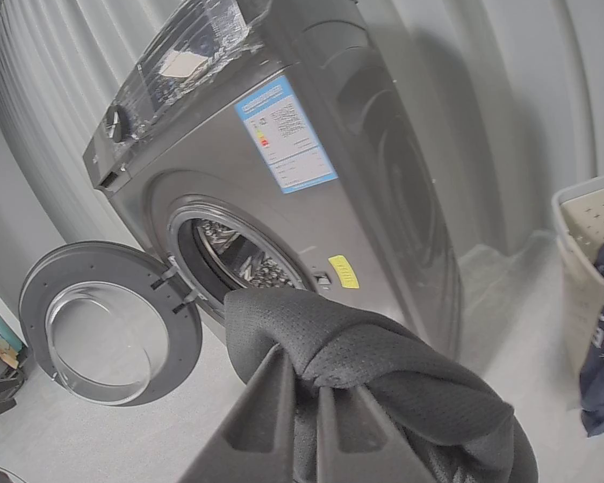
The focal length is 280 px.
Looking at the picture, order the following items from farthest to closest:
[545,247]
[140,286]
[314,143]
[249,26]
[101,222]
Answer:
[101,222] → [545,247] → [140,286] → [314,143] → [249,26]

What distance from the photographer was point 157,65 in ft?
0.875

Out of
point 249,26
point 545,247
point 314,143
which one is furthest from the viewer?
point 545,247

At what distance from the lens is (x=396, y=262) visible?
0.335 meters

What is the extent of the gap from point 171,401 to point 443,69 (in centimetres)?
144.8

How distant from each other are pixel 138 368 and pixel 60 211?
326.0 cm

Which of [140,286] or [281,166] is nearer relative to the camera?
[281,166]

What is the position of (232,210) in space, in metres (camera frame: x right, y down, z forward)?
(-0.100, -0.044, 0.394)

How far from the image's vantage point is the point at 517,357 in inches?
21.60

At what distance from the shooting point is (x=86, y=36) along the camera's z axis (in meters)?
0.898

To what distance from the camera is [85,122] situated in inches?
51.07

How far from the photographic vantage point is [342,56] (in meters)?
0.311

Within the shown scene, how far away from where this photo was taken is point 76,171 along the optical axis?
177.3 centimetres

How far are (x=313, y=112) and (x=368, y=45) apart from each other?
1.058ft

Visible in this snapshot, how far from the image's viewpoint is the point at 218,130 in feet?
0.960

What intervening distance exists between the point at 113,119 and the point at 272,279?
19.60 inches

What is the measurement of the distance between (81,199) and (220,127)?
2.525 meters

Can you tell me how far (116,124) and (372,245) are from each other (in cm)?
40.8

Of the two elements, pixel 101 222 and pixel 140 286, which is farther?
pixel 101 222

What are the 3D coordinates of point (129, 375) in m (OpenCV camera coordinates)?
(-0.429, 0.353, 0.613)

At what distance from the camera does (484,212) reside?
0.778 meters

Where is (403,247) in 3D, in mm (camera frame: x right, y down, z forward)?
(136, 10, 362)

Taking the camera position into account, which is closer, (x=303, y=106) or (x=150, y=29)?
(x=303, y=106)
